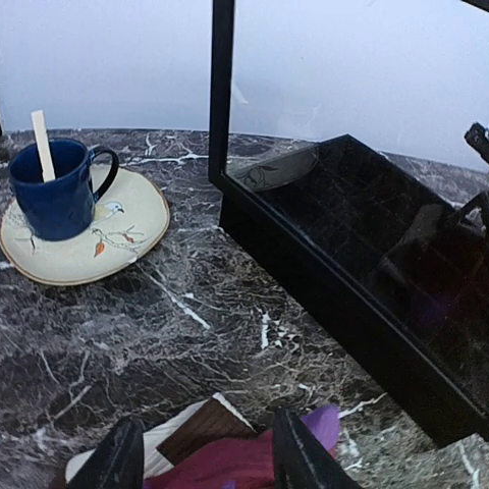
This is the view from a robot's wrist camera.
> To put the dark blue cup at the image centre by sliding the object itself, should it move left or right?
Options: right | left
right
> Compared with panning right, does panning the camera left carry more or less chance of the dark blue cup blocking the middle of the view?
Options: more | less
more
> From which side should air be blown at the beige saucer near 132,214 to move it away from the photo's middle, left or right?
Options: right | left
right
